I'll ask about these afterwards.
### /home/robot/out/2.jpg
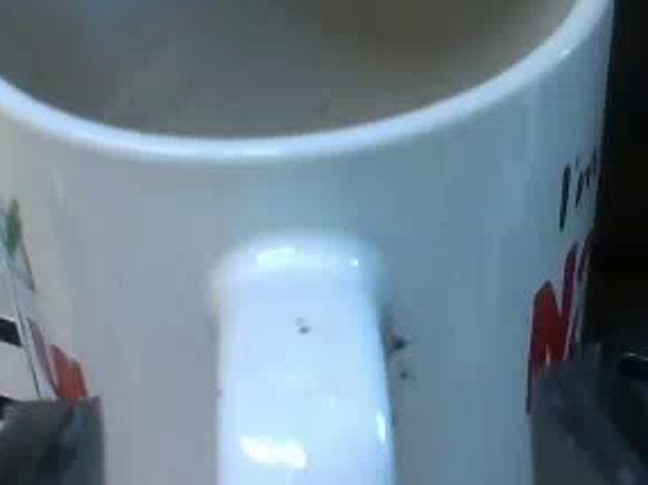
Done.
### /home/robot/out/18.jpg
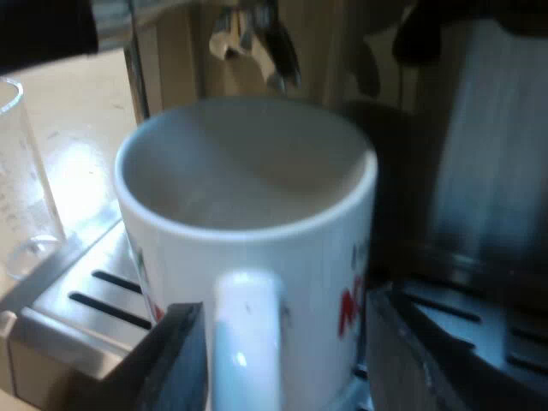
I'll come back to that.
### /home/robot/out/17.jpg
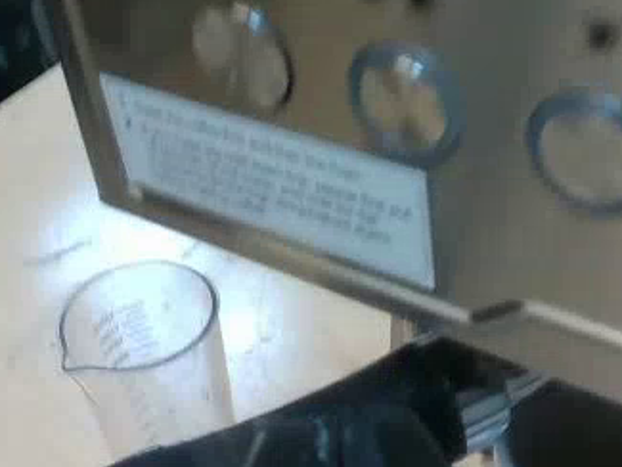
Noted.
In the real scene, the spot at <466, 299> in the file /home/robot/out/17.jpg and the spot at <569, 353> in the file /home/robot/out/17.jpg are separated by 0.019 metres, point to point.
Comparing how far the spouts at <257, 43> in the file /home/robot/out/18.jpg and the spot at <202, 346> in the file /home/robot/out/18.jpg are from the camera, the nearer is the spot at <202, 346> in the file /home/robot/out/18.jpg.
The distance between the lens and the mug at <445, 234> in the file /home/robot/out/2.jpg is 0.150 metres.
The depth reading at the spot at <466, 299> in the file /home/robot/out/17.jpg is 0.196 metres.
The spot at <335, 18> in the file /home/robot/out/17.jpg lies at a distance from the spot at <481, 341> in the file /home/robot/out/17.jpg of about 0.062 metres.
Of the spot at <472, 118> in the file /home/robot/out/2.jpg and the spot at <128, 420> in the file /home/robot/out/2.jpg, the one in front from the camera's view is the spot at <472, 118> in the file /home/robot/out/2.jpg.
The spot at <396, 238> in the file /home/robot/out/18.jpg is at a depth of 0.268 metres.
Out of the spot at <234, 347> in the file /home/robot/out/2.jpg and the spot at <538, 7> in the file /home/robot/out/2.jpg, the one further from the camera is the spot at <538, 7> in the file /home/robot/out/2.jpg.
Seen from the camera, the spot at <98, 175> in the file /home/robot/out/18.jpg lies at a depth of 0.424 metres.
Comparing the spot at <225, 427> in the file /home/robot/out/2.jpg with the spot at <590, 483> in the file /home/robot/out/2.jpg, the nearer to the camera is the spot at <590, 483> in the file /home/robot/out/2.jpg.
